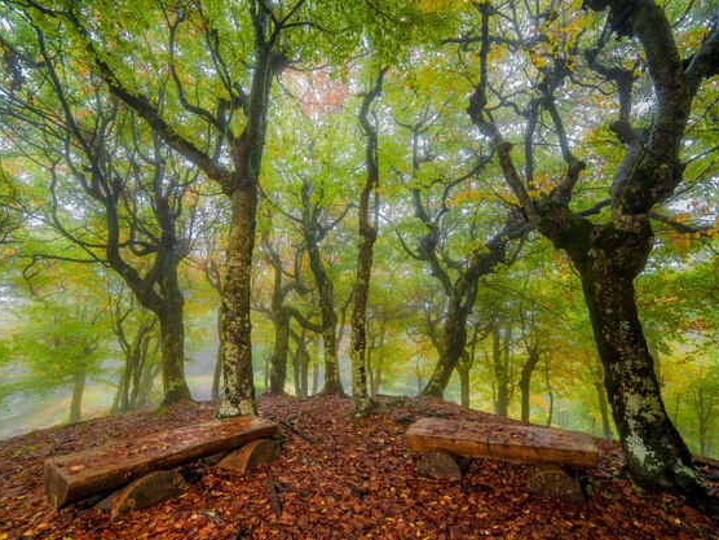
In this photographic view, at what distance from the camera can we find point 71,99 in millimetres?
8571

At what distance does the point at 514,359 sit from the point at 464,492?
619 inches

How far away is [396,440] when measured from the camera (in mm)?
6195

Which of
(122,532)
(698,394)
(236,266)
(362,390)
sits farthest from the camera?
(698,394)

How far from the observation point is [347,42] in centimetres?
593

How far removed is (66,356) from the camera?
17.3 metres

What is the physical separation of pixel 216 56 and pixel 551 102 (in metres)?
7.24

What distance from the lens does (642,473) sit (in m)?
4.18

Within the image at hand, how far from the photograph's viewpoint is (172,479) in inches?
161

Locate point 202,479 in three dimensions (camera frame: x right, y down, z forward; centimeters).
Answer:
(-211, 282, 441)

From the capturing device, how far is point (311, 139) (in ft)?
39.4

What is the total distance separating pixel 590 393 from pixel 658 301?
13800 millimetres

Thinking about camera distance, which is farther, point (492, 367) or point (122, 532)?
point (492, 367)

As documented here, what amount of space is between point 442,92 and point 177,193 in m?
8.87

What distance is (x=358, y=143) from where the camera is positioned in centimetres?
1155

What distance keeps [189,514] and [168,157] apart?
11465mm

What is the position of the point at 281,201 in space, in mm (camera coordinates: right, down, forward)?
(-3501, -3090, 14630)

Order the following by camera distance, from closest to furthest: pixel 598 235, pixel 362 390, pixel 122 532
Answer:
pixel 122 532 → pixel 598 235 → pixel 362 390

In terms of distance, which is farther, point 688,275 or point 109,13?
point 688,275

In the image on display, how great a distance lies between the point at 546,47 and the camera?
22.5 feet

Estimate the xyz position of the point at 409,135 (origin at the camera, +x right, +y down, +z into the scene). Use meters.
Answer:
(2.03, -5.46, 13.09)

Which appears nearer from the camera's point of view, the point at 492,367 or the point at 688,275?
the point at 688,275

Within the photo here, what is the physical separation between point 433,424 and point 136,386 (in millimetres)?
16206
